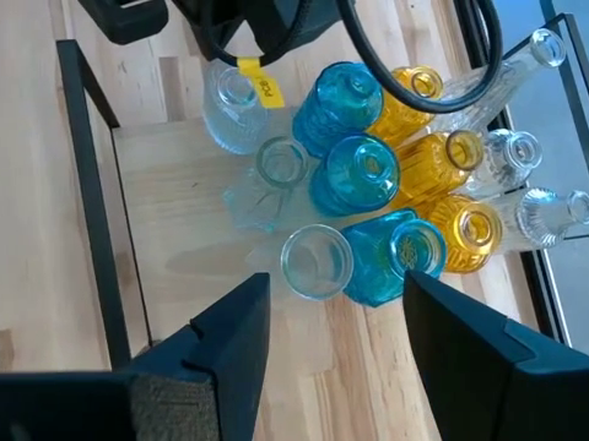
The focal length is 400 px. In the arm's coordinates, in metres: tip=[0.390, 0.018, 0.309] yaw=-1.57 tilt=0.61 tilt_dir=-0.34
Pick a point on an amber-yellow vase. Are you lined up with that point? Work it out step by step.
Amber-yellow vase: at (466, 219)
Where the gripper would land if it went straight down: (241, 300)
Error right in the picture ≈ 0.173 m
Error up in the picture ≈ 0.067 m
Picture right, in the arm's axes = (cos(yaw), sin(yaw)) = (cos(-1.57), sin(-1.57)) = (0.001, -1.000)
Picture up, in the arm's axes = (-sin(yaw), cos(yaw)) = (1.000, 0.001)
Move = error right * picture right + error up * picture up = 0.173 * (0.001, -1.000) + 0.067 * (1.000, 0.001) = (0.067, -0.173) m
Target = tip + move = (0.390, 0.018) + (0.067, -0.173) = (0.457, -0.155) m
Length of the move = sqrt(0.067^2 + (-0.173)^2) = 0.186 m
Lined up (within 0.02 m)? 0.186 >= 0.02, so no
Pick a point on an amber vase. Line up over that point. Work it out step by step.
Amber vase: at (442, 157)
Where the gripper would land if it went straight down: (241, 300)
Error right in the picture ≈ 0.151 m
Error up in the picture ≈ 0.119 m
Picture right, in the arm's axes = (cos(yaw), sin(yaw)) = (cos(-1.57), sin(-1.57)) = (0.001, -1.000)
Picture up, in the arm's axes = (-sin(yaw), cos(yaw)) = (1.000, 0.001)
Move = error right * picture right + error up * picture up = 0.151 * (0.001, -1.000) + 0.119 * (1.000, 0.001) = (0.119, -0.151) m
Target = tip + move = (0.390, 0.018) + (0.119, -0.151) = (0.509, -0.133) m
Length of the move = sqrt(0.119^2 + (-0.151)^2) = 0.192 m
Lined up to begin with (within 0.02 m)? 0.192 >= 0.02, so no
